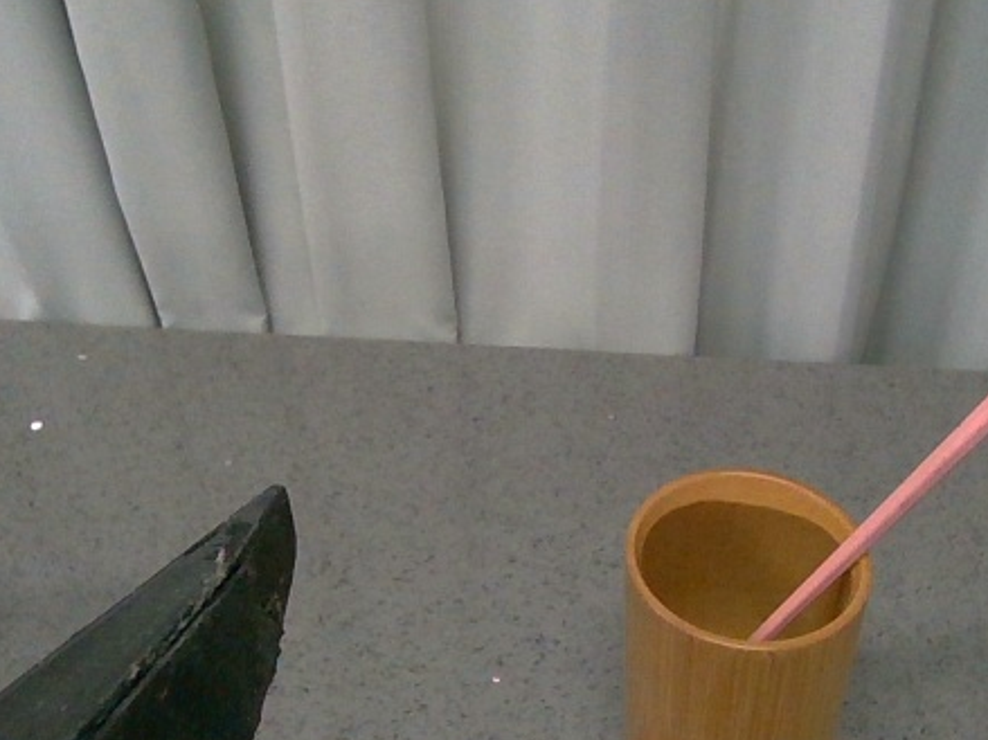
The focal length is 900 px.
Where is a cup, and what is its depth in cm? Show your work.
Location: (730, 714)
Opposite edges: (627, 653), (855, 656)
Apparent size = sqrt((855 - 627)^2 + (656 - 653)^2) = 228 px
True size ≈ 7.6 cm
Depth = focal length * true size / apparent size = 900 * 7.6 / 228 = 30.0 cm
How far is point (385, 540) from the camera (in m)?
0.48
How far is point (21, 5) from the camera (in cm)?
54.5
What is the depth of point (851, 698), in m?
0.40
